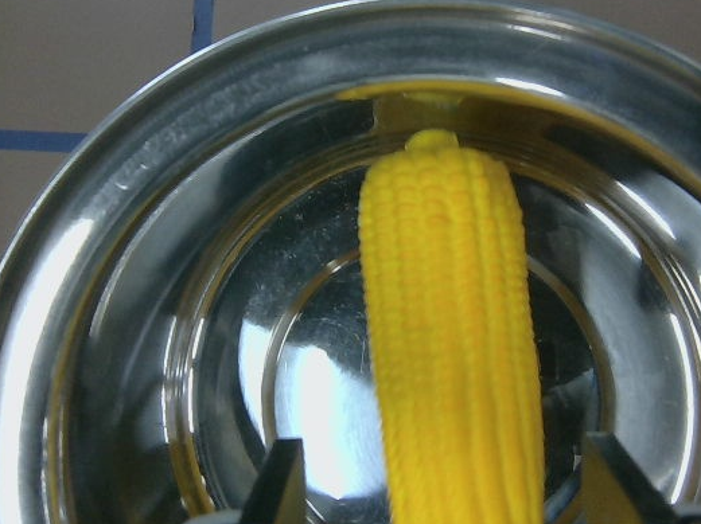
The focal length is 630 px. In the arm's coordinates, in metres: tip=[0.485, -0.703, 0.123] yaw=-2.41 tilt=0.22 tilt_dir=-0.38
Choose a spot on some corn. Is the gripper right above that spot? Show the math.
Corn: at (441, 231)
Going straight down, the gripper lands at: (446, 437)
Gap right in the picture ≈ 0.001 m
Gap up in the picture ≈ 0.064 m
Picture right, in the arm's axes = (cos(yaw), sin(yaw)) = (cos(-2.41), sin(-2.41)) = (-0.744, -0.668)
Picture up, in the arm's axes = (-sin(yaw), cos(yaw)) = (0.668, -0.744)
Move = gap right × picture right + gap up × picture up = 0.001 × (-0.744, -0.668) + 0.064 × (0.668, -0.744) = (0.042, -0.048) m
New position = tip + move = (0.485, -0.703) + (0.042, -0.048) = (0.527, -0.751) m
Distance to move = √(0.042² + (-0.048)²) = 0.064 m
Lined up (within 0.02 m)? 0.064 ≥ 0.02, so no
